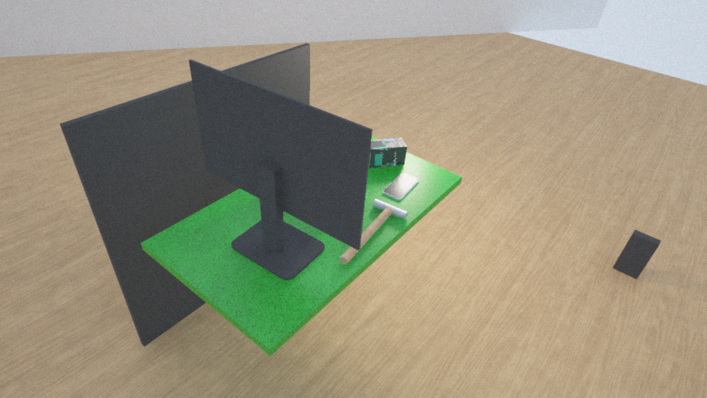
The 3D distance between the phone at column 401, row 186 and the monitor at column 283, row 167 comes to 2 feet.
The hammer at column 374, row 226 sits 4 feet from the camera.
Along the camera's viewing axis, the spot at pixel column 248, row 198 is 5 feet out.
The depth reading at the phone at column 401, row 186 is 5 feet.
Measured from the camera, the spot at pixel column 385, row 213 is 4 feet away.
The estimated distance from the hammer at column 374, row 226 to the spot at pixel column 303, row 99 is 3 feet.
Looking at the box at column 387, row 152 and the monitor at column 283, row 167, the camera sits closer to the monitor.
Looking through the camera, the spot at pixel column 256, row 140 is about 4 feet away.
